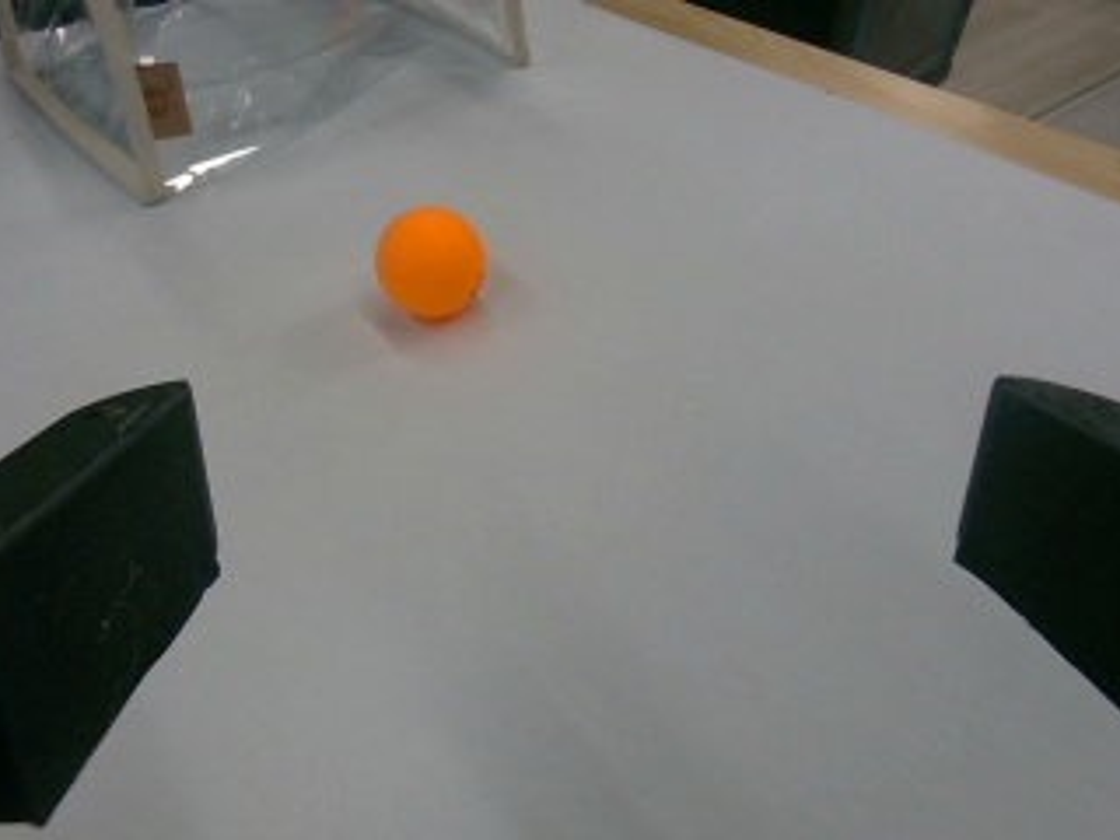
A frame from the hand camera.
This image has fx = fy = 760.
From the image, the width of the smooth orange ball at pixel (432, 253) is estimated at 38 mm.
